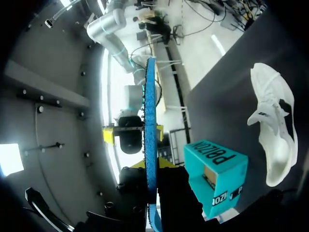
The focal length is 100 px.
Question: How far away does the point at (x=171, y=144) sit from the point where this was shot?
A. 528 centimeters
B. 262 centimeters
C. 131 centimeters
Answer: B

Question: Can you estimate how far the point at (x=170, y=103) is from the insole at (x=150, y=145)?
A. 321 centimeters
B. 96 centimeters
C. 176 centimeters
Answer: A

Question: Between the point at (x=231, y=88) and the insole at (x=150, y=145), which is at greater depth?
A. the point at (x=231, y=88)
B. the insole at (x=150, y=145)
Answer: A

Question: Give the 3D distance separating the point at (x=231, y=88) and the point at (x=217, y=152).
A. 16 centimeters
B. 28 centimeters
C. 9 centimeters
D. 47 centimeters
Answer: B

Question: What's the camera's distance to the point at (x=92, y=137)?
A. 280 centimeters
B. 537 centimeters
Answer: A

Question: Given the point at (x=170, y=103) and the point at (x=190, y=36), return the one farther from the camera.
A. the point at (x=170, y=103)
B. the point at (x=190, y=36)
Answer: A

